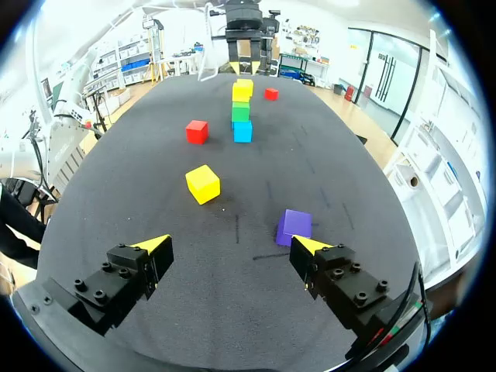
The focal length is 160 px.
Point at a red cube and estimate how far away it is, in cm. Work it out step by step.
Location: (197, 129)
Endpoints: (186, 132), (208, 132)
Size in pixels = 208 − 186 = 22 px
Actual size ≈ 3.8 cm
Distance from the camera = focal length × actual size / size in pixels = 160 × 3.8 / 22 = 27.6 cm
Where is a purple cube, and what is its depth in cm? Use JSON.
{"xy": [295, 222], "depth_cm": 15.1}
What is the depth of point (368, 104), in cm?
260.0
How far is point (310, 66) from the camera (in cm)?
306.8
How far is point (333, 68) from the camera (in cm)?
296.0
